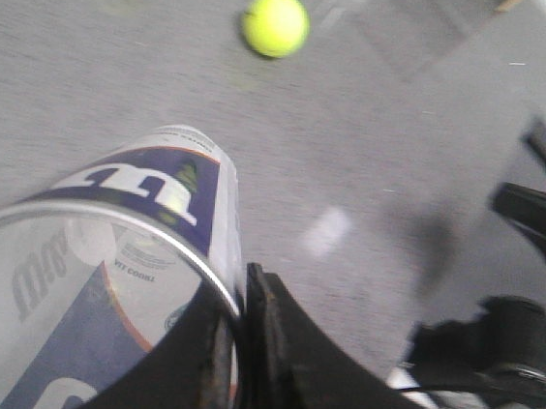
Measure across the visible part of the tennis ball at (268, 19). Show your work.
Actual size ≈ 7.0 cm
Endpoints: (249, 7), (303, 42)
Size in pixels = sqrt((303 - 249)^2 + (42 - 7)^2) = 64 px
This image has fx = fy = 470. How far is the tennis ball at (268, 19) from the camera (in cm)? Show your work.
Distance = focal length * actual size / size in pixels = 470 * 7.0 / 64 = 51.4 cm
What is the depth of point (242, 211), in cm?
42.7
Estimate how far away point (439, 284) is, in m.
0.525
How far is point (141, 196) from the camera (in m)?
0.118
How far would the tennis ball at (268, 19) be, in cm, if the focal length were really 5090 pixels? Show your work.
Distance = focal length * actual size / size in pixels = 5090 * 7.0 / 64 = 556.7 cm
